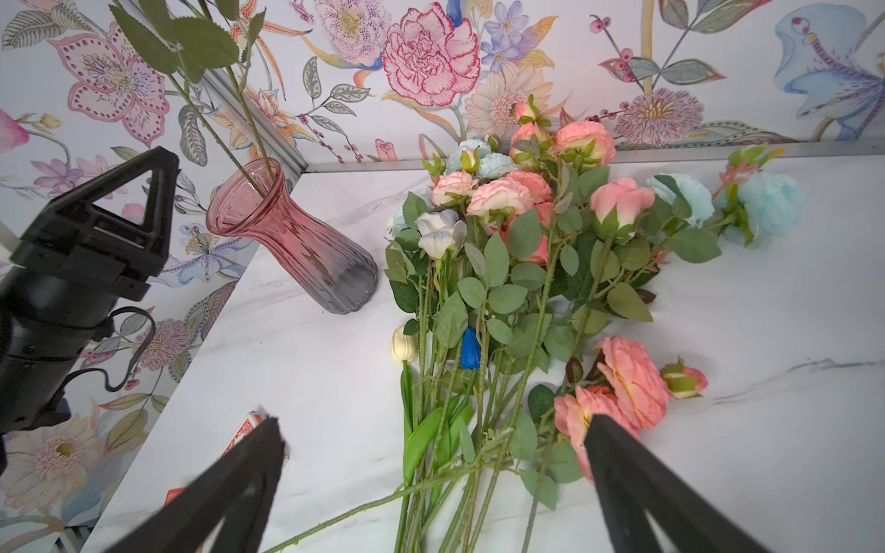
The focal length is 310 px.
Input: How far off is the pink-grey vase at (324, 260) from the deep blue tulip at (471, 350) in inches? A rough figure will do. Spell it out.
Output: Eight inches
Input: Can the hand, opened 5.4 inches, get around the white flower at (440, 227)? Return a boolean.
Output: True
